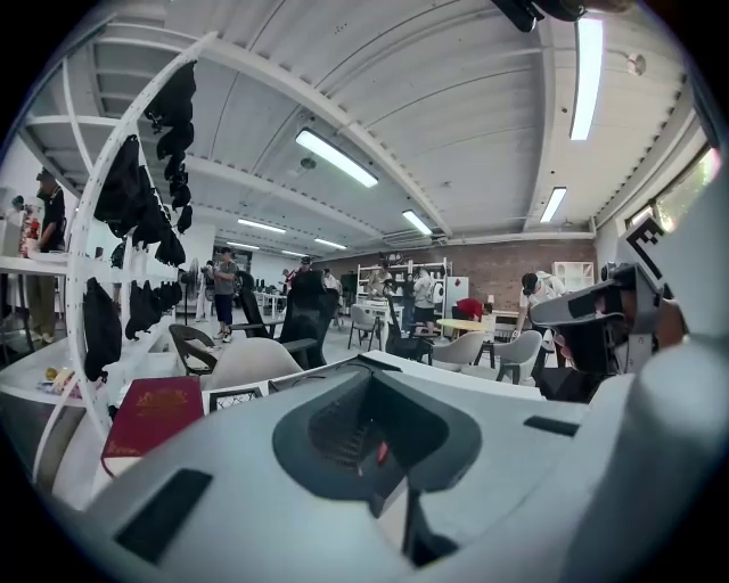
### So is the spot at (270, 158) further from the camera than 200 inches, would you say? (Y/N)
N

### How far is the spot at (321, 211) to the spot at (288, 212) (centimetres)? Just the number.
87.1

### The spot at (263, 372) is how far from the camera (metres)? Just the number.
0.581

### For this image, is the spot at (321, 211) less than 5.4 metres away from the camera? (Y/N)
Y

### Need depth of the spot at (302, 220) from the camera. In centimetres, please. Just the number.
404.0

